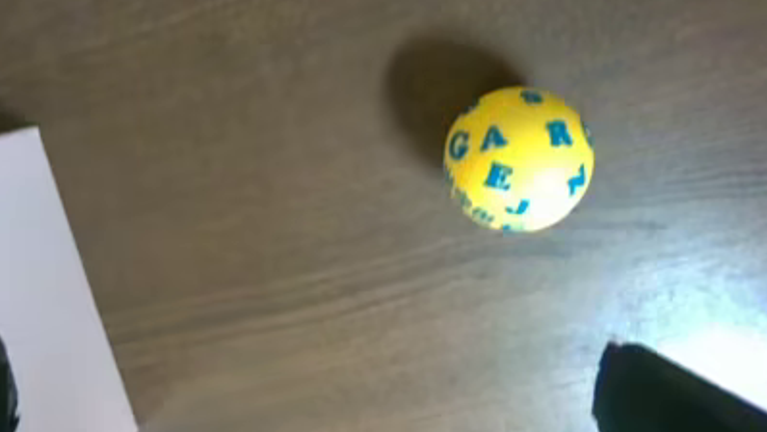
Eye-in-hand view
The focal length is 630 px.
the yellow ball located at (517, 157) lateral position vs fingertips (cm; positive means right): 8.5
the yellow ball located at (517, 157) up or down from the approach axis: down
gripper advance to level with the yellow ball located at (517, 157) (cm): 16.4
